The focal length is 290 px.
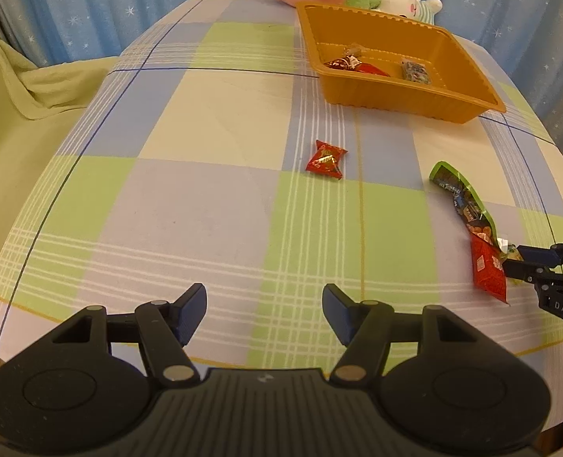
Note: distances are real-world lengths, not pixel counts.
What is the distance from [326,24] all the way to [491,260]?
1.309 ft

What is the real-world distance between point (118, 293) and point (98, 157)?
158mm

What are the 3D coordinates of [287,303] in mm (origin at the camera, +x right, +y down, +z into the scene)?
(4, 56, 212)

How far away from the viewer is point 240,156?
27.9cm

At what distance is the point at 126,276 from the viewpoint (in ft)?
0.690

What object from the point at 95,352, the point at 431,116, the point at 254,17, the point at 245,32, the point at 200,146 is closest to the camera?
the point at 95,352

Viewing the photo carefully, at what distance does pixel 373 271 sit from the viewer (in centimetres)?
23.0

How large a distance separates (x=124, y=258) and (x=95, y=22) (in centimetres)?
100.3

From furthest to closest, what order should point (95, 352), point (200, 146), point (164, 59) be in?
point (164, 59) > point (200, 146) > point (95, 352)

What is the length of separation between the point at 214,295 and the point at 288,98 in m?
0.246

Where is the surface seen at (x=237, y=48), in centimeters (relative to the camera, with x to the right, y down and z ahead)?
(-6.5, -27.4, 38.6)

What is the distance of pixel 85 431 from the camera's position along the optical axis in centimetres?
3.6

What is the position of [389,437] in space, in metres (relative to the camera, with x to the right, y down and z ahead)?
(0.021, 0.039, 0.042)

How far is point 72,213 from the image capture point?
9.12 inches

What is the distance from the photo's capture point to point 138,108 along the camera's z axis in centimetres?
30.8

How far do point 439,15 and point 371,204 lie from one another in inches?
29.70

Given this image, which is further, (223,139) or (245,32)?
(245,32)

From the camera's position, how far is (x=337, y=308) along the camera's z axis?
0.383ft

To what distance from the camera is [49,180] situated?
9.72 inches

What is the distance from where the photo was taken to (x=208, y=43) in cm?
39.2

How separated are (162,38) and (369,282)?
49.3 centimetres
